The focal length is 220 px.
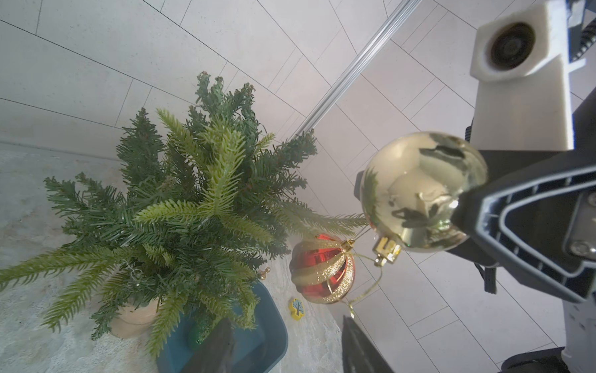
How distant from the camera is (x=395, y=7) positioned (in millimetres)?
704

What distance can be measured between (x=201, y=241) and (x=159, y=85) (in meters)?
0.408

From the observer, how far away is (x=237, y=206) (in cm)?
21.3

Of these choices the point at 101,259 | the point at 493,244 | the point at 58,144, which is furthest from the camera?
the point at 58,144

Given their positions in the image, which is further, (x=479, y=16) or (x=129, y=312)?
(x=479, y=16)

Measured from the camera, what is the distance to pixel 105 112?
46.3 cm

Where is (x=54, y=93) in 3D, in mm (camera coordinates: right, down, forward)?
(-448, -161, 398)

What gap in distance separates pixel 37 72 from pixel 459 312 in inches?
41.59

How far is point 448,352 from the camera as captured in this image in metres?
0.627

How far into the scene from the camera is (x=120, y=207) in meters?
0.221

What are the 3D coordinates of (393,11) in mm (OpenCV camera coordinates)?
(286, -494, 706)

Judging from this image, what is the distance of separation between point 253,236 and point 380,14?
78.1 centimetres

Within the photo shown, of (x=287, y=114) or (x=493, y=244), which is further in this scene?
(x=287, y=114)

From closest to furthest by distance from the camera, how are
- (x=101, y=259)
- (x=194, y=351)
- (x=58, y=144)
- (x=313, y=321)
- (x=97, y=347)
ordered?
(x=101, y=259), (x=97, y=347), (x=194, y=351), (x=58, y=144), (x=313, y=321)

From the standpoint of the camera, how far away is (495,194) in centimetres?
9.6

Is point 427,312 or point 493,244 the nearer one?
point 493,244

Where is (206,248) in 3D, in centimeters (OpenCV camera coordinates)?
(-10.3, 6.5, 24.3)

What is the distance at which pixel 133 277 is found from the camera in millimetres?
187

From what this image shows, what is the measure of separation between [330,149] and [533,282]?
0.727 metres

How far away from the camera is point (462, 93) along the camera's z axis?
64.6 centimetres

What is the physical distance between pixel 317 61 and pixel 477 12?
43.9cm

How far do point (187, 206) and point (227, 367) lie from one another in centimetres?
12.5

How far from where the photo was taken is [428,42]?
0.691 m
